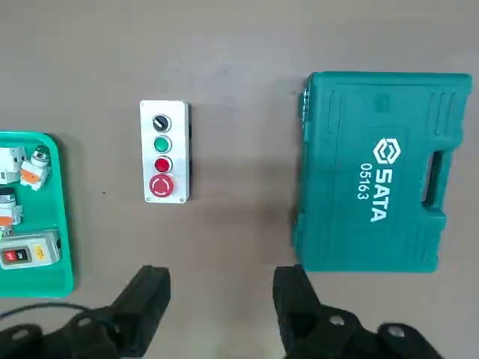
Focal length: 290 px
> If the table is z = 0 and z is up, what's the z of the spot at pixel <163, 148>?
approximately 0.074 m
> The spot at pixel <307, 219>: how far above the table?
approximately 0.072 m
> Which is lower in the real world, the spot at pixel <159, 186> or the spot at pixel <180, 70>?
the spot at pixel <180, 70>
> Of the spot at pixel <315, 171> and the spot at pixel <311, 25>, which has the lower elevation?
the spot at pixel <311, 25>
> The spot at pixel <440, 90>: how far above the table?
approximately 0.073 m
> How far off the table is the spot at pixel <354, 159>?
approximately 0.073 m
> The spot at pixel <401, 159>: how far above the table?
approximately 0.073 m
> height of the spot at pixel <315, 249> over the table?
approximately 0.074 m
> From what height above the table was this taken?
approximately 0.536 m
